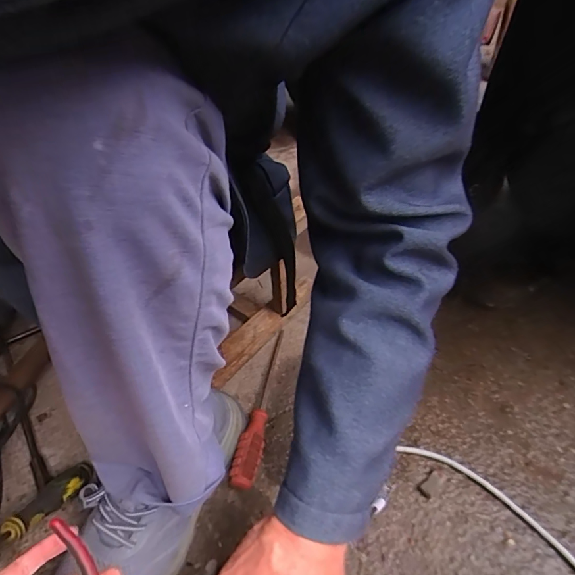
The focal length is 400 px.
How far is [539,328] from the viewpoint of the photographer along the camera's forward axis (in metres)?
0.618

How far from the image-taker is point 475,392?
21.64 inches

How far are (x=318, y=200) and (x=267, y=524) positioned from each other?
228 millimetres

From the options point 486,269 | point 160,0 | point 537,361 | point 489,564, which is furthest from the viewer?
point 486,269

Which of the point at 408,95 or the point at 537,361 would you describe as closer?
the point at 408,95

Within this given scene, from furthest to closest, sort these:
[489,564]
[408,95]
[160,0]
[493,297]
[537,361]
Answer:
[493,297] → [537,361] → [489,564] → [408,95] → [160,0]

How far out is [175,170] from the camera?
18.1 centimetres

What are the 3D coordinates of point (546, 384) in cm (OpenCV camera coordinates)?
(35.7, 13.4, 55.5)

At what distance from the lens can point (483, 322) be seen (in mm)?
638

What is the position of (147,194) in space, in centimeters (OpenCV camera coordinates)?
(-5.9, -4.0, 17.1)

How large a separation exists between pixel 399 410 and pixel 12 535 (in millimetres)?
375

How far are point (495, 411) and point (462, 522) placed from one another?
6.16 inches

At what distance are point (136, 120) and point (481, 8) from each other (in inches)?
6.69

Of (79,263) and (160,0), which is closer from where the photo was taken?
(160,0)

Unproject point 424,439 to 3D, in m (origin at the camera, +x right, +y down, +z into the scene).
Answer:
(0.170, 0.189, 0.501)

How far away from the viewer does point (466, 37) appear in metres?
0.194

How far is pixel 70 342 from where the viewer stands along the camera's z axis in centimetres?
20.3

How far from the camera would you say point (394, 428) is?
285 mm

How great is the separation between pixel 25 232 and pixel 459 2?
0.217 metres

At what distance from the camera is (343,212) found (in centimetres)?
27.5

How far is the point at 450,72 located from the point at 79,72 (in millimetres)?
167

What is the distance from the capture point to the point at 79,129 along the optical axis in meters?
0.151

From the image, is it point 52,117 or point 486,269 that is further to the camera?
point 486,269
